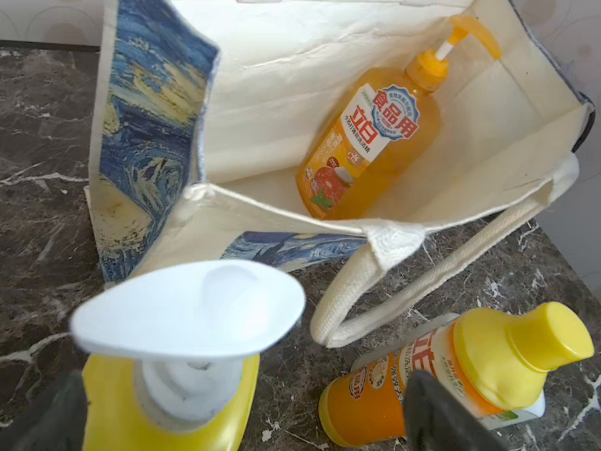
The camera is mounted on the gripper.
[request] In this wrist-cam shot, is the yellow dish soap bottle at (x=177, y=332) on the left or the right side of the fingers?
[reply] Left
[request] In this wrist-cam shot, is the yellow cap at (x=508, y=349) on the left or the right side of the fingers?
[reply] Right
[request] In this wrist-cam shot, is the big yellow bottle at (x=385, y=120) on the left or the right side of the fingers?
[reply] Right
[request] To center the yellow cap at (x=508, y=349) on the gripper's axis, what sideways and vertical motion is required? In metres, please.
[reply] 0.148 metres right; 0.093 metres down
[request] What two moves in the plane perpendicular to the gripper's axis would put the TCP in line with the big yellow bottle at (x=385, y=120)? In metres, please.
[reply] 0.142 metres right; 0.045 metres down
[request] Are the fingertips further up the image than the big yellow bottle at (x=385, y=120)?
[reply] No
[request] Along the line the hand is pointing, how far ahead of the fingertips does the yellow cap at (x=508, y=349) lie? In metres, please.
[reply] 0.089 metres
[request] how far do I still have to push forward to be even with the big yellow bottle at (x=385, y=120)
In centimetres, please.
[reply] 30.6 centimetres
